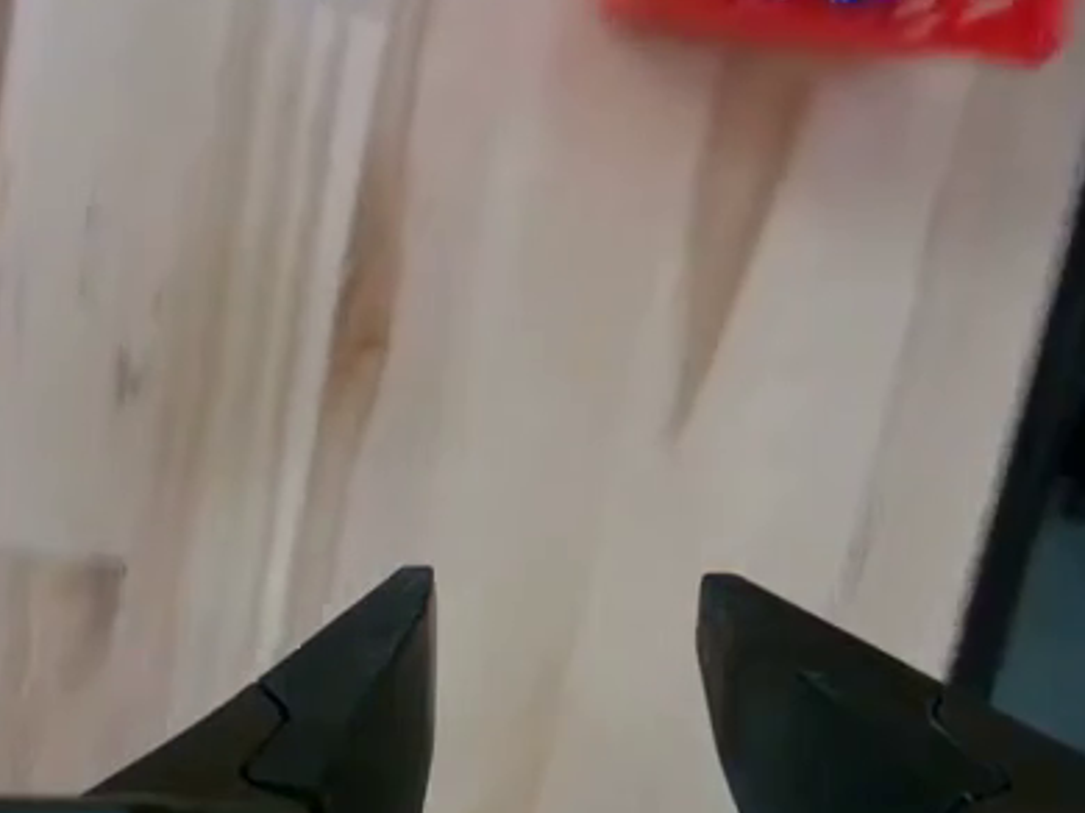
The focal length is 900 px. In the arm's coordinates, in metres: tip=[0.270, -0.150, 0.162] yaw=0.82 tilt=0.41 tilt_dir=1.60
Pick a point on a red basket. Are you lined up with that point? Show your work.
Red basket: pixel (975, 4)
Where the gripper would land: (363, 501)
Offset right in the image ~ 0.153 m
Offset up in the image ~ 0.132 m
Image right, in the arm's axes = (cos(yaw), sin(yaw)) = (cos(0.82), sin(0.82)) = (0.682, 0.731)
Image up, in the arm's axes = (-sin(yaw), cos(yaw)) = (-0.731, 0.682)
Move = offset right * image right + offset up * image up = 0.153 * (0.682, 0.731) + 0.132 * (-0.731, 0.682) = (0.008, 0.202) m
Goal = tip + move = (0.270, -0.150) + (0.008, 0.202) = (0.278, 0.052) m
Distance to move = sqrt(0.008**2 + 0.202**2) = 0.202 m
Lined up (within 0.02 m)? 0.202 >= 0.02, so no
